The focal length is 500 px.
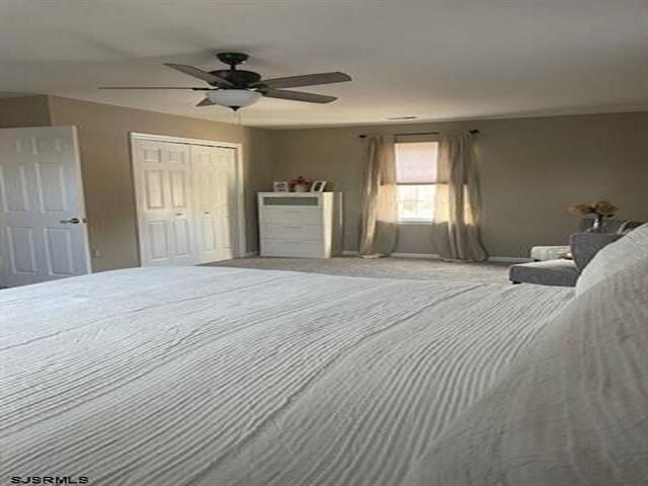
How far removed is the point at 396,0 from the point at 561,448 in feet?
8.31

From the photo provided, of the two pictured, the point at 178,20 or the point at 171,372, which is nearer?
the point at 171,372

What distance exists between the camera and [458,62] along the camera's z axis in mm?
3891

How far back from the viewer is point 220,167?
7.54 metres

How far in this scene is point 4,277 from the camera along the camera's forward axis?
563cm

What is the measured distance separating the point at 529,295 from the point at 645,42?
2.57 m

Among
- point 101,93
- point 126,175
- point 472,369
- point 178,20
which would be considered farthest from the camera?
point 126,175

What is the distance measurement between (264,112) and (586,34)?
13.5ft

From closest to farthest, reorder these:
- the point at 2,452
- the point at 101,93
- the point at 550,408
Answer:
the point at 550,408 → the point at 2,452 → the point at 101,93

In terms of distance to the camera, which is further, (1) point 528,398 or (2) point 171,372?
(2) point 171,372

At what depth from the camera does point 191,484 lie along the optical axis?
729 millimetres

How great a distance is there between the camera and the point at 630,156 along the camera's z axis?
6766 mm

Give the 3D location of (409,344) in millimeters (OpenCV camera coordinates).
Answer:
(229, 272, 1334)

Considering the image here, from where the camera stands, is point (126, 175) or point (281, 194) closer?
point (126, 175)

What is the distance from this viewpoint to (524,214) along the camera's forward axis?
7.34 m

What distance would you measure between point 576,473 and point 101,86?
5040 millimetres

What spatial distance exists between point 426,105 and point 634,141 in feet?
10.0

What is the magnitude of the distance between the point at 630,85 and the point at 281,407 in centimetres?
534

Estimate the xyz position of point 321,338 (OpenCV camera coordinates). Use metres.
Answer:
(-0.01, 0.27, 1.41)

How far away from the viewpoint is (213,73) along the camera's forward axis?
3.53m

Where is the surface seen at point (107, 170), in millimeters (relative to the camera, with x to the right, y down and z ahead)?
(-2503, -838, 5777)

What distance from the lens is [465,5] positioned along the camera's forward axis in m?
2.67

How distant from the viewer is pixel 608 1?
104 inches
